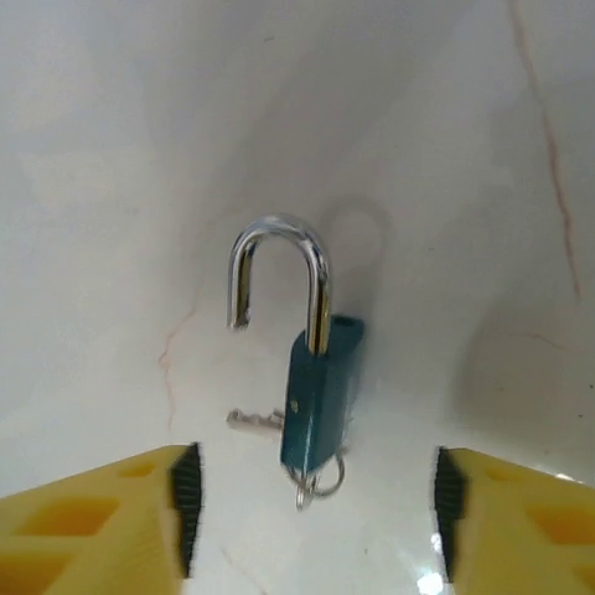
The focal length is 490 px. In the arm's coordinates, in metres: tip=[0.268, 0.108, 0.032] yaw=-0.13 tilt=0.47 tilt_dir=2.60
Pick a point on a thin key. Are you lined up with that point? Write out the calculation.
Thin key: pixel (251, 420)
Where the gripper would land: (340, 443)
Gap right in the image ≈ -0.029 m
Gap up in the image ≈ -0.008 m, ignoring height (the point only appears above the landing spot because of the viewpoint)
Image right, in the arm's axes = (cos(yaw), sin(yaw)) = (cos(-0.13), sin(-0.13)) = (0.992, -0.130)
Image up, in the arm's axes = (-sin(yaw), cos(yaw)) = (0.130, 0.992)
Move = gap right × image right + gap up × image up = -0.029 × (0.992, -0.130) + (-0.008) × (0.130, 0.992) = (-0.030, -0.004) m
Target = tip + move = (0.268, 0.108) + (-0.030, -0.004) = (0.238, 0.104) m
Distance to move = √((-0.030)² + (-0.004)²) = 0.030 m
Lined up (within 0.02 m)? 0.030 ≥ 0.02, so no
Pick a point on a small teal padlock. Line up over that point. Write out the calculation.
Small teal padlock: pixel (319, 397)
Where the gripper would land: (340, 443)
Gap right in the image ≈ -0.004 m
Gap up in the image ≈ 0.013 m
Image right, in the arm's axes = (cos(yaw), sin(yaw)) = (cos(-0.13), sin(-0.13)) = (0.992, -0.130)
Image up, in the arm's axes = (-sin(yaw), cos(yaw)) = (0.130, 0.992)
Move = gap right × image right + gap up × image up = -0.004 × (0.992, -0.130) + 0.013 × (0.130, 0.992) = (-0.002, 0.013) m
Target = tip + move = (0.268, 0.108) + (-0.002, 0.013) = (0.266, 0.121) m
Distance to move = √((-0.002)² + 0.013²) = 0.013 m
Lined up before the move (within 0.02 m)? 0.013 < 0.02, so yes
